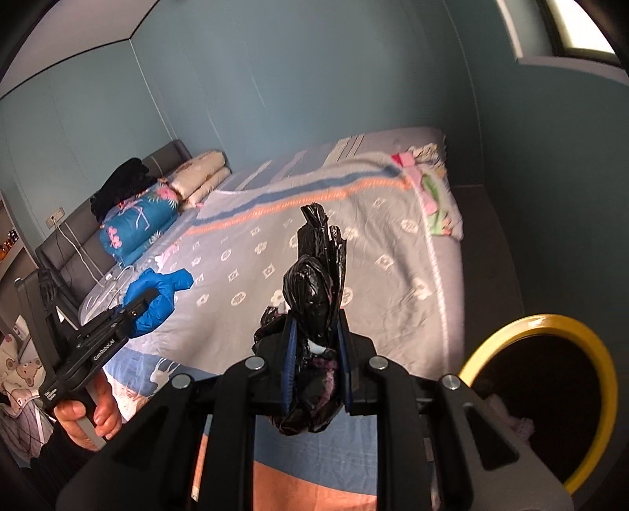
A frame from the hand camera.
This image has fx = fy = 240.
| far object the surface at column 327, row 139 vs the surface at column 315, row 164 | surface at column 327, row 139 |
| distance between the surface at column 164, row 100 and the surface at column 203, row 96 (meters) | 0.6 |
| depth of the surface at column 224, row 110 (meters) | 1.7 |
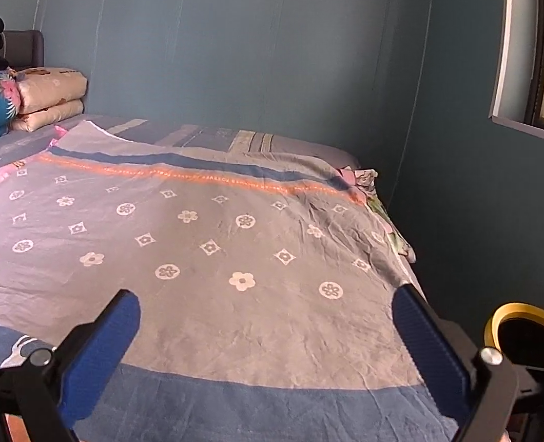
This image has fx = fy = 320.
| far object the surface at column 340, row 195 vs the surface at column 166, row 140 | surface at column 166, row 140 |
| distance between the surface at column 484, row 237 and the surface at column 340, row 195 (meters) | 0.5 |
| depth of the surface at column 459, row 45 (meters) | 1.1 |
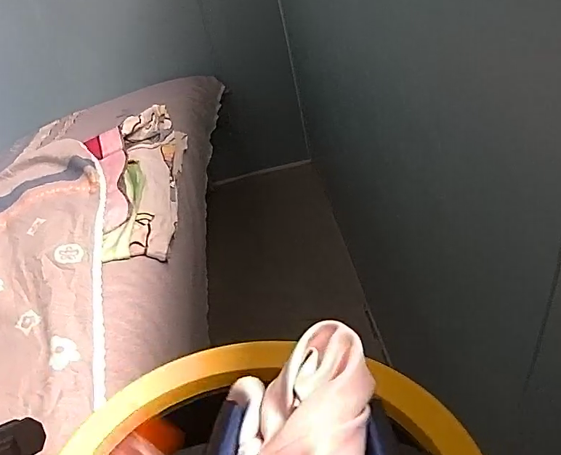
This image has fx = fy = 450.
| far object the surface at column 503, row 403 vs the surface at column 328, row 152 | surface at column 328, row 152 |
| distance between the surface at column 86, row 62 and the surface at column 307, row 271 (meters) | 1.1 |
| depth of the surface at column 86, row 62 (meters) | 1.5 |
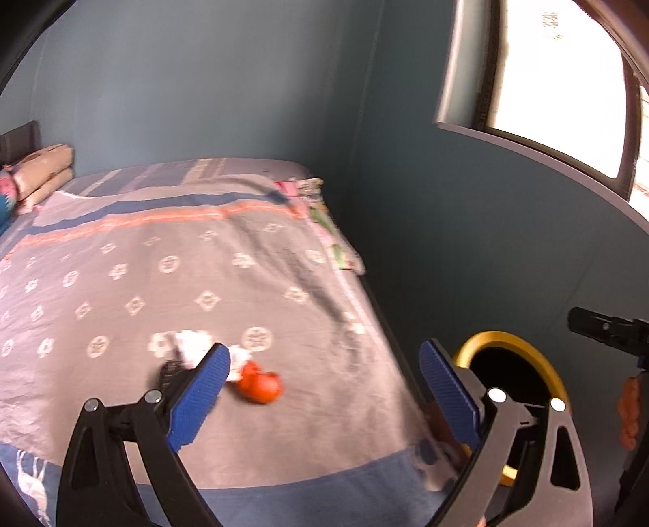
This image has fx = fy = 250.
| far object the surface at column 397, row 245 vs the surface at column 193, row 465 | surface at column 397, row 245 |
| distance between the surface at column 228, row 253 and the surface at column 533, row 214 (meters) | 0.7 |
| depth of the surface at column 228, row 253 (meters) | 0.5 |
